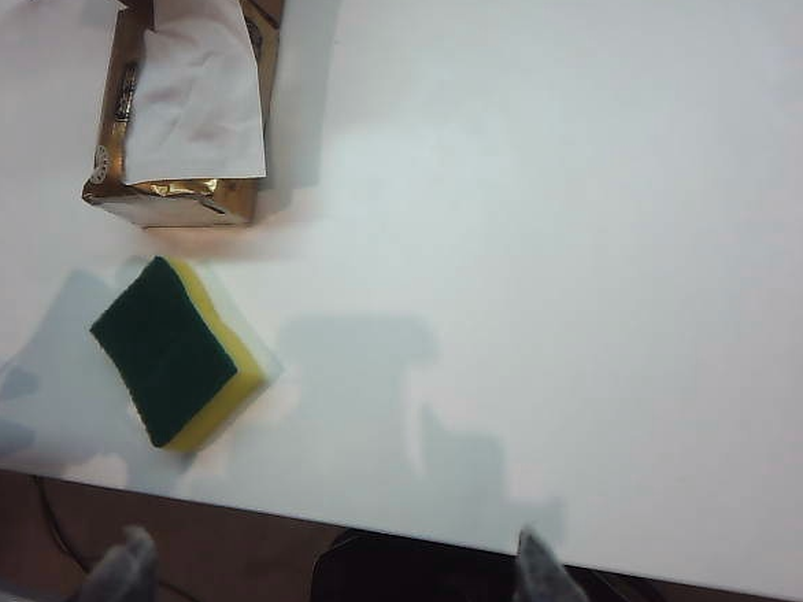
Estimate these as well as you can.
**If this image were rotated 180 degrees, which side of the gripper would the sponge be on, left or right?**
right

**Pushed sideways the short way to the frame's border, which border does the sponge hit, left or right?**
left

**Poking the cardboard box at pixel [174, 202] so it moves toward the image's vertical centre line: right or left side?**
left

